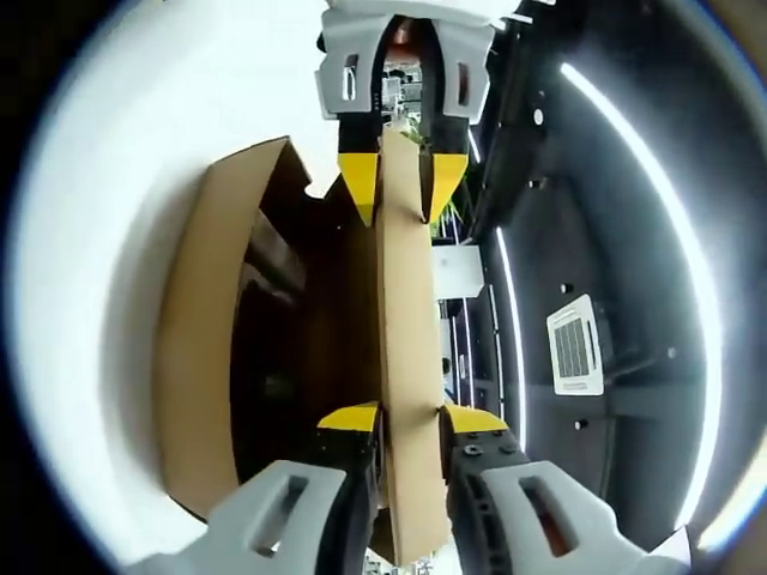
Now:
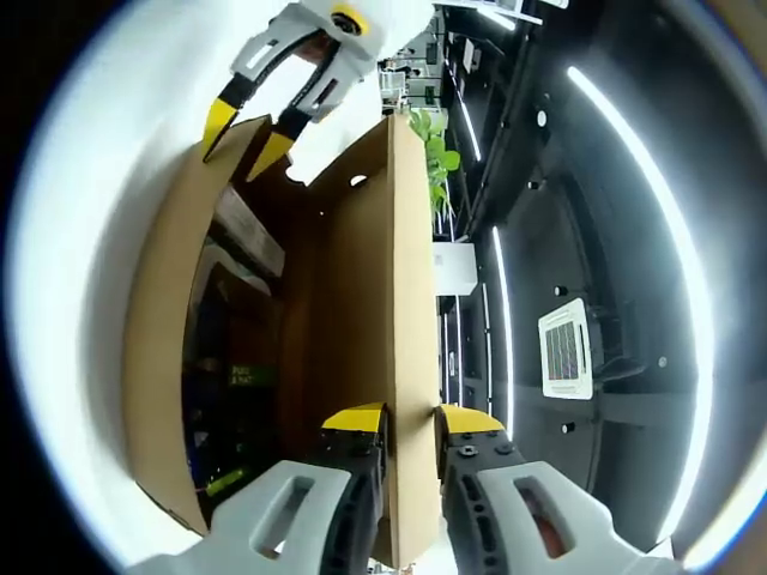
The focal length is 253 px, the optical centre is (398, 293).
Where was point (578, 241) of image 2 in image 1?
[581, 237]
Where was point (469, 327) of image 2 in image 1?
[478, 329]
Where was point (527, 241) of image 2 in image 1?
[531, 240]
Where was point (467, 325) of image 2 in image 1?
[476, 327]
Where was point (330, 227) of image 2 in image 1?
[345, 239]
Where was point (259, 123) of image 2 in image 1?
[282, 144]
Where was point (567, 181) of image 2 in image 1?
[568, 178]
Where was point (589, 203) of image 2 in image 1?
[590, 198]
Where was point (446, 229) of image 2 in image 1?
[450, 232]
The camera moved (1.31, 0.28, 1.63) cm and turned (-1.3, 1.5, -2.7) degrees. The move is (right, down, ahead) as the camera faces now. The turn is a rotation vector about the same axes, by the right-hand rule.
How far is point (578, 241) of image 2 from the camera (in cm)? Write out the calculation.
Match in image 1: (581, 237)
Lens distortion: too large to triangulate
Depth by eye ≈ 218.9 cm
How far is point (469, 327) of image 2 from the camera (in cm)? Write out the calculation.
Match in image 1: (478, 329)
Lens distortion: small
Corrected for the turn = (478, 329) rotated by (1.3, -1.5, 2.7) degrees = (469, 326)
Parallax in y = 326 − 327 = -1 px, too small to triangulate
Depth by eye ≈ 508.4 cm
